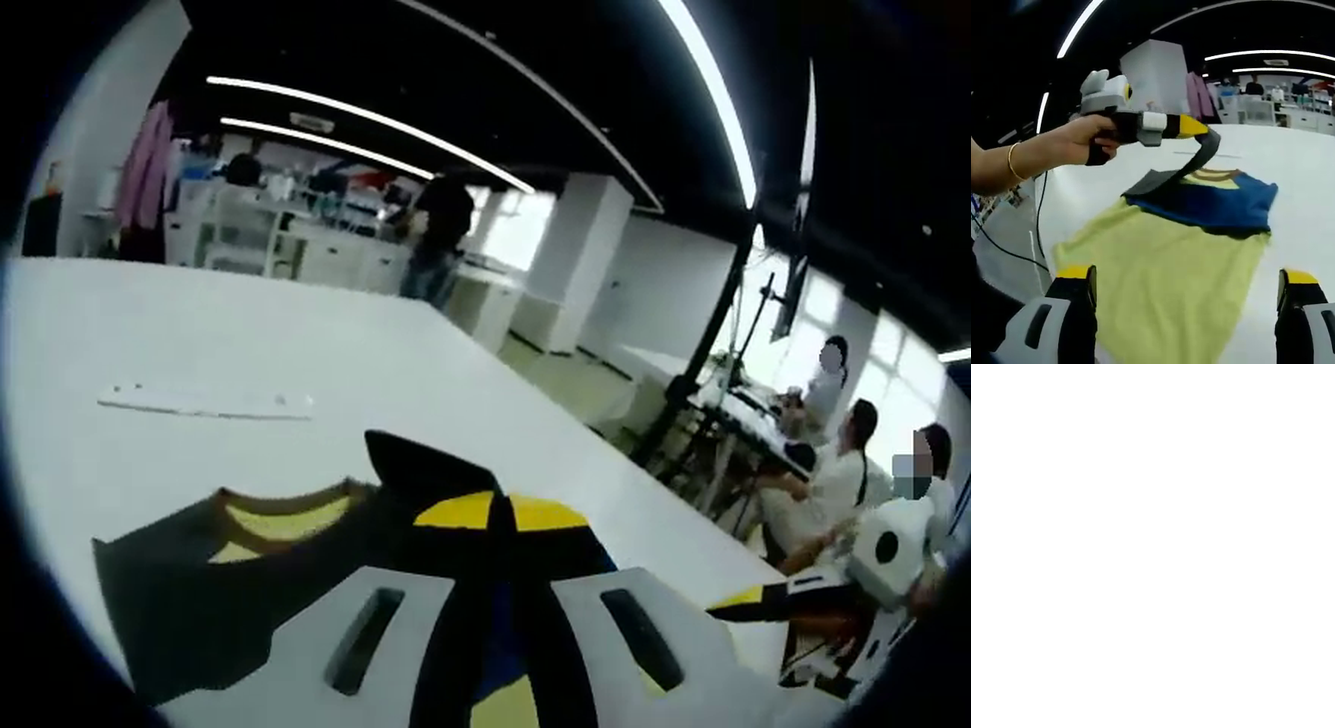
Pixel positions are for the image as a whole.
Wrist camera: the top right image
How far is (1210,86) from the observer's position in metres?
2.114

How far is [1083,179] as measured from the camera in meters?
0.692

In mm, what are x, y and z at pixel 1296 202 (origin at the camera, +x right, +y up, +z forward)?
(265, -34, 209)

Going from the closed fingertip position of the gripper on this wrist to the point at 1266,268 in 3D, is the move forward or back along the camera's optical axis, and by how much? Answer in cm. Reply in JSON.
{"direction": "forward", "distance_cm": 2.1}

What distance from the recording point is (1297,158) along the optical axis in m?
0.347

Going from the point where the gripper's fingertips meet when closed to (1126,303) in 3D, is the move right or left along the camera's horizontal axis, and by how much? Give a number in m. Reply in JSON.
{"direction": "left", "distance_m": 0.077}

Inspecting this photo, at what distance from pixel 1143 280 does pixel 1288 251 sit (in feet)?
0.673

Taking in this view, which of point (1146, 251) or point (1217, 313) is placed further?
point (1146, 251)

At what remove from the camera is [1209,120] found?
1.838 meters

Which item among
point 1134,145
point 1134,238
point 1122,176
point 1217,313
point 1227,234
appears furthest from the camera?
point 1134,145

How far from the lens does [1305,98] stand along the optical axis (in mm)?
2999

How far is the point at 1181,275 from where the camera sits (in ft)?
0.585

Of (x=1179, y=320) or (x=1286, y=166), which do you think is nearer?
(x=1179, y=320)

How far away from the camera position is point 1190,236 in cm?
23.4

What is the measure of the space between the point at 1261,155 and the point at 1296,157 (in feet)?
0.419

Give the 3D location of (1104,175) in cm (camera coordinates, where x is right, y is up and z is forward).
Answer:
(-20.4, 2.9, 64.8)

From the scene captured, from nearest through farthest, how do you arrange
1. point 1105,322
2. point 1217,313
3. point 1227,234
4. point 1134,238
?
1. point 1217,313
2. point 1105,322
3. point 1227,234
4. point 1134,238

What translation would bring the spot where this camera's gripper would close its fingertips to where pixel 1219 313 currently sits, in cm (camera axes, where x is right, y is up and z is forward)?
(2.7, -7.2, -0.3)

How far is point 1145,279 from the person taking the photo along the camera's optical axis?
18.9cm

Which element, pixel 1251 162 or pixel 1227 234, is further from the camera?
pixel 1251 162

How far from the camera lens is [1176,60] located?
2804 millimetres

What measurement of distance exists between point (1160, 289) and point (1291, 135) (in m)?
0.845

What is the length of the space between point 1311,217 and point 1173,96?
10.750 ft

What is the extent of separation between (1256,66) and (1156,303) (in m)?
6.580

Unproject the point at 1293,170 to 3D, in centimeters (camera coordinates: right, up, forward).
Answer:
(36.1, 4.1, 30.1)

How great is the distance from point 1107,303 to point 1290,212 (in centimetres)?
32.4

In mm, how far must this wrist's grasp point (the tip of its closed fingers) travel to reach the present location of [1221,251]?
95
